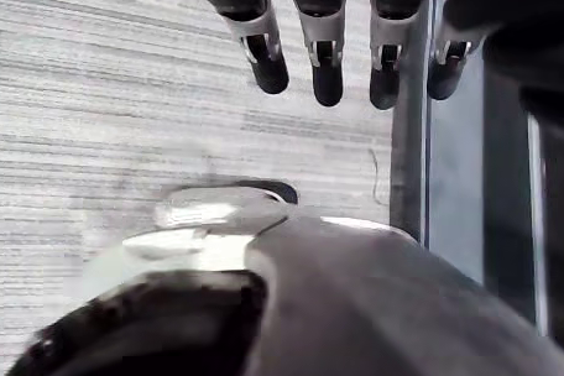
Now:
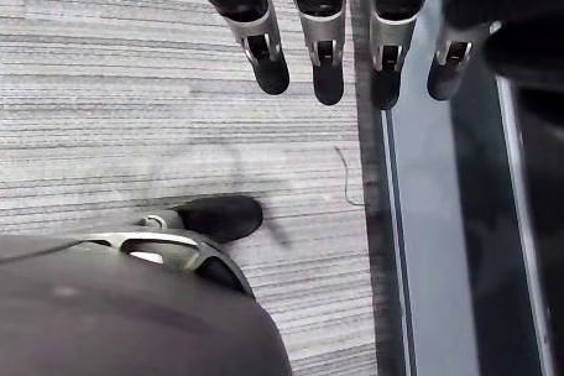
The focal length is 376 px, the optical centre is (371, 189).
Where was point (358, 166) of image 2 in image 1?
[387, 169]
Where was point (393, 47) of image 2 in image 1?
on the gripper
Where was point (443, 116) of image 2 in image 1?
[475, 133]
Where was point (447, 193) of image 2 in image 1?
[471, 203]
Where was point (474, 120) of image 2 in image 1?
[502, 141]
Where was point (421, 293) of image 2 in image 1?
hidden
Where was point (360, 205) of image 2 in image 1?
[385, 205]
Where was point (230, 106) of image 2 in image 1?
[282, 100]
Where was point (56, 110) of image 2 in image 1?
[128, 82]
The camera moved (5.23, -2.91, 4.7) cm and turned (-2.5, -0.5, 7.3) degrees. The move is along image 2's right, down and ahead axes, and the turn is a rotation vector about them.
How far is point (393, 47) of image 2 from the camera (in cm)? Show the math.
Same point in image 1: it moves with the camera, so can't triangulate
Depth by eye ≈ 14.0 cm
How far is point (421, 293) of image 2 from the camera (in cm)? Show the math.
Same point in image 1: hidden, so can't triangulate
Depth by eye ≈ 50.7 cm
